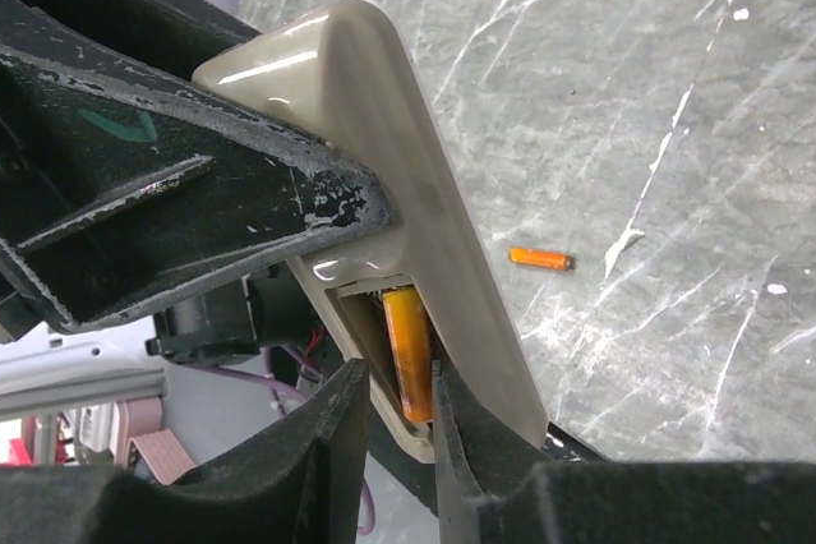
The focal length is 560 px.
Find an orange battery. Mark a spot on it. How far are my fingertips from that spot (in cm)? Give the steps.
Where the fingertips would meet: at (398, 367), depth ~ 14.9 cm
Orange battery: at (554, 261), depth ~ 35.4 cm
Forward = object depth - fingertip depth = 35.4 - 14.9 = 20.5 cm
Right of the fingertips ~ 9.2 cm
Down from the fingertips ~ -4.2 cm
Distance = sqrt(forward**2 + right**2 + down**2) = sqrt(20.5**2 + 9.2**2 + (-4.2)**2) = 22.9 cm
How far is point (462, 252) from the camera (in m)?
0.129
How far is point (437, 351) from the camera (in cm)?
14.3
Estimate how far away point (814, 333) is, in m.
0.268
